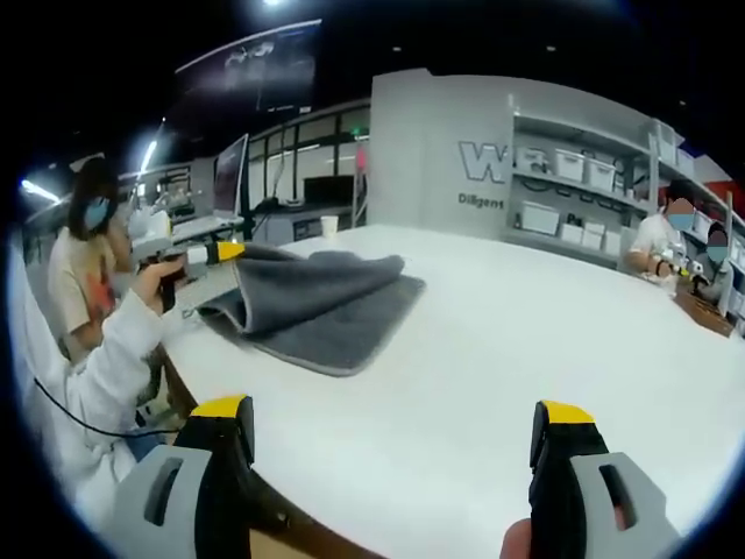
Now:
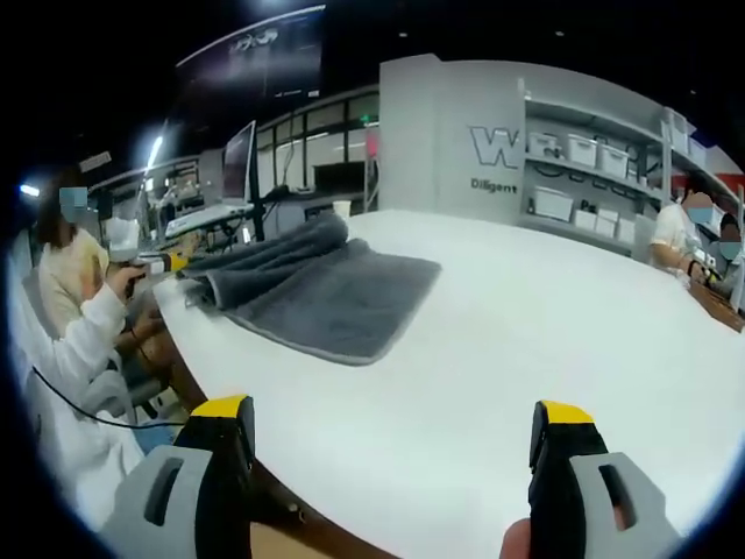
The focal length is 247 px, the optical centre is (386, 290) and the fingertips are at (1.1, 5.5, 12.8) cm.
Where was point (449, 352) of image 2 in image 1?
[433, 364]
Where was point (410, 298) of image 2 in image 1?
[395, 312]
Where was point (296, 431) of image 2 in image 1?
[285, 438]
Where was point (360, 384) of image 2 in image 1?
[347, 394]
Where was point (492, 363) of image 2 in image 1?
[475, 375]
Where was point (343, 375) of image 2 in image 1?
[331, 385]
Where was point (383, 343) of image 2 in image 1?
[369, 355]
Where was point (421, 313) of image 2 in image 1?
[407, 326]
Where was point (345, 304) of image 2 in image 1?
[331, 318]
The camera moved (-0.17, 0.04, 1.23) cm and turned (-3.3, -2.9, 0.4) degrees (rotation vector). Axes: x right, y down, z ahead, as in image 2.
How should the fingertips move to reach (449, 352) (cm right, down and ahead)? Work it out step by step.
In image 1: (433, 364)
Lens distortion: small
Without the rotation = (433, 364) rotated by (3.3, 2.9, -0.4) degrees = (446, 349)
Parallax in x = 446 − 449 = -3 px, too small to triangulate
Depth ≈ 26.4 cm
Right of the camera ≈ 7.1 cm
Down from the camera ≈ 6.9 cm
From the fingertips = (right, down, depth) − fingertips = (7.1, 6.9, 26.4) − (1.1, 5.5, 12.8) = (6.0, 1.4, 13.6) cm
Between the fingers? no
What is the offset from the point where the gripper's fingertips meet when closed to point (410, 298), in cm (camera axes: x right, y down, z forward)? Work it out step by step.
In image 1: (395, 312)
Lens distortion: small
Without the rotation = (395, 312) rotated by (3.3, 2.9, -0.4) degrees = (408, 298)
Parallax in x = 408 − 410 = -2 px, too small to triangulate
Depth ≈ 36.7 cm
Right of the camera = (x − centre x) × depth / focal length = (410 − 386) × 36.7 / 247 = 3.6 cm
Down from the camera = (y − centre y) × depth / focal length = (298 − 290) × 36.7 / 247 = 1.2 cm
From the fingertips = (right, down, depth) − fingertips = (3.6, 1.2, 36.7) − (1.1, 5.5, 12.8) = (2.5, -4.3, 23.9) cm
Between the fingers? no
